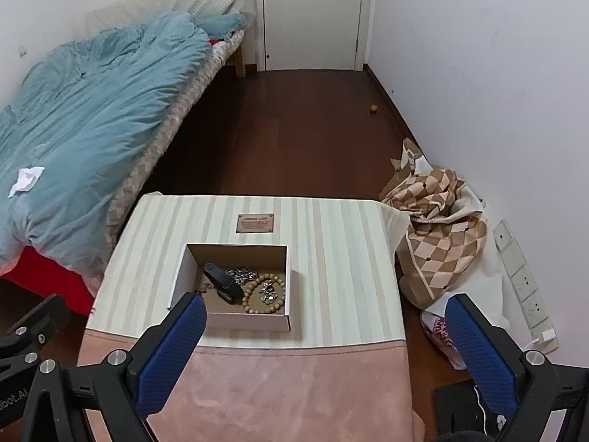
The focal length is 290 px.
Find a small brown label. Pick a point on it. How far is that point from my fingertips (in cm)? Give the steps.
Where the fingertips would meet: pixel (327, 292), depth ~ 12.9 cm
Small brown label: pixel (256, 223), depth ~ 57.0 cm
Ahead = object depth - fingertip depth = 57.0 - 12.9 = 44.1 cm
Right of the fingertips ~ -13.9 cm
Down from the fingertips ~ -1.6 cm
Distance = sqrt(ahead**2 + right**2 + down**2) = sqrt(44.1**2 + (-13.9)**2 + (-1.6)**2) = 46.3 cm
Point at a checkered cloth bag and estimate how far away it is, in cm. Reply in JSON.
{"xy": [444, 241], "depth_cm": 86.0}
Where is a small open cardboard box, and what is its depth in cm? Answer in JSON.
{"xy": [178, 283], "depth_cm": 39.7}
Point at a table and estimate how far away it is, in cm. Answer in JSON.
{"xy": [341, 246], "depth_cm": 54.3}
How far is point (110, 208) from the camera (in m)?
0.573
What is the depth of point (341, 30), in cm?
207.5
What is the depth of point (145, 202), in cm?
59.0
